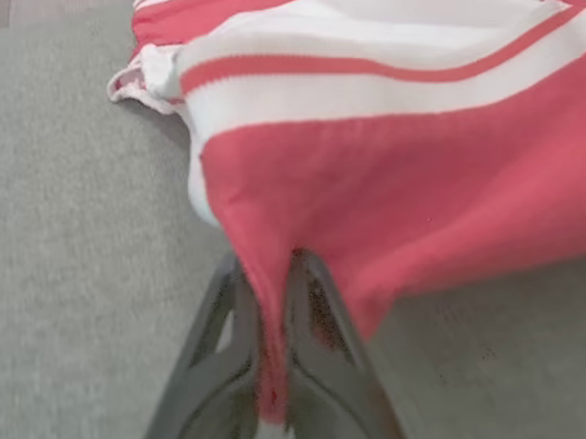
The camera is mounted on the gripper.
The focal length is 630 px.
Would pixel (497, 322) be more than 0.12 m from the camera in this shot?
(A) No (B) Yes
B

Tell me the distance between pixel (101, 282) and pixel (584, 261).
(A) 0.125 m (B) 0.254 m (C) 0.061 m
A

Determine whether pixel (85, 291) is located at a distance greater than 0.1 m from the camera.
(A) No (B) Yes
B

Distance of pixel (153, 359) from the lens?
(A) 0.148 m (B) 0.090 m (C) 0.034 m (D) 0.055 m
A

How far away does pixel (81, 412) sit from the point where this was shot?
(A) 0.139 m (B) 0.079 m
A

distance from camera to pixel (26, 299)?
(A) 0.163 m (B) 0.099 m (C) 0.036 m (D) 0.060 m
A

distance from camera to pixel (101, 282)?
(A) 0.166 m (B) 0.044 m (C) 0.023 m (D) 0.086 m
A

